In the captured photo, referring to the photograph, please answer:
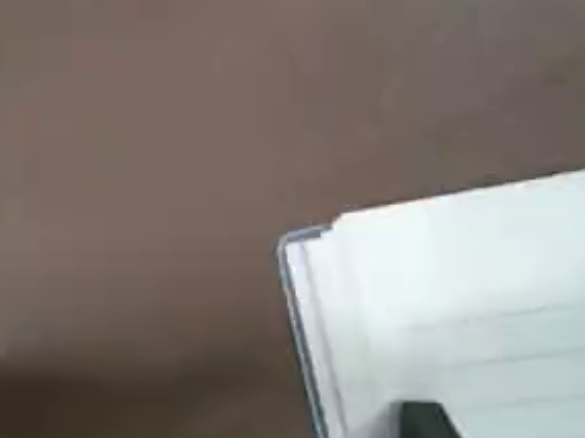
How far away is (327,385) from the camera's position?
15.4 cm

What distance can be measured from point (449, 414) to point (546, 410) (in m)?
0.017

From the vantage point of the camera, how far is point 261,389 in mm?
157

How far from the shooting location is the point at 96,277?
0.508 feet

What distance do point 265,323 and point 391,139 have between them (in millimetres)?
42

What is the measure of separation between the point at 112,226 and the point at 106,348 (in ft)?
0.079

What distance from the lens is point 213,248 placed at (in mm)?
154

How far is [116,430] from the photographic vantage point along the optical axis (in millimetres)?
158

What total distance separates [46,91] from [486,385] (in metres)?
0.099

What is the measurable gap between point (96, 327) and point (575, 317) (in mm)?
88

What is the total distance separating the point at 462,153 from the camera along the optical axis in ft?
0.499

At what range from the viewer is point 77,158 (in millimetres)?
153

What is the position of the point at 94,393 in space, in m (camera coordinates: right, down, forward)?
(-0.039, 0.034, 0.158)

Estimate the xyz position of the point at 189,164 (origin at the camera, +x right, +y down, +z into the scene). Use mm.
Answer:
(-20, -11, 153)

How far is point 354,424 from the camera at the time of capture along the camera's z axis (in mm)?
154

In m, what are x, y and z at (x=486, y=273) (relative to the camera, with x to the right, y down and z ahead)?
(0.034, 0.009, 0.148)

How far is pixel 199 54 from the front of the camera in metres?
0.151

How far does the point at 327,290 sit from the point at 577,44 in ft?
0.210
